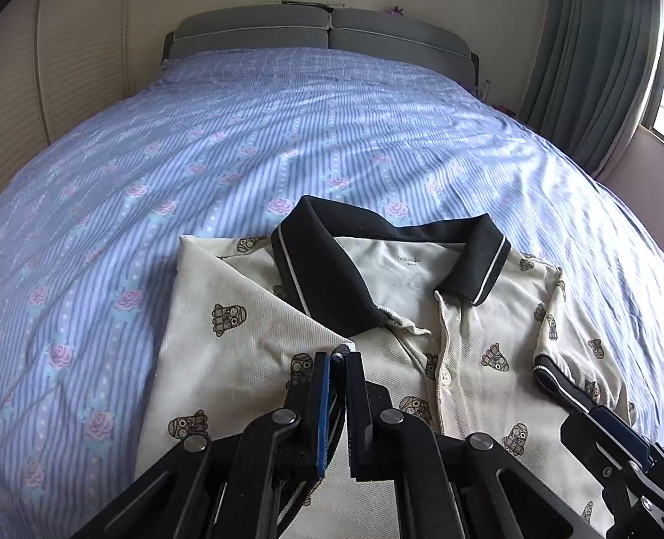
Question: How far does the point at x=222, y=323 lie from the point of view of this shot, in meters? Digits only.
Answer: 0.153

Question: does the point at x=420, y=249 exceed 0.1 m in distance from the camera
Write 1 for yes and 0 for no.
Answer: 1

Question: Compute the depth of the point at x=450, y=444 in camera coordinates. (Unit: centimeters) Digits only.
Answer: 6.4

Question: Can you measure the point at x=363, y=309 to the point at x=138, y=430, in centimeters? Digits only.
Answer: 14.5

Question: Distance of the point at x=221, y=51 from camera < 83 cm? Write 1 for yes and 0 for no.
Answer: 0

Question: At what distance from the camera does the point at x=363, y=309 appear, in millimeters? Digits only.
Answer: 159

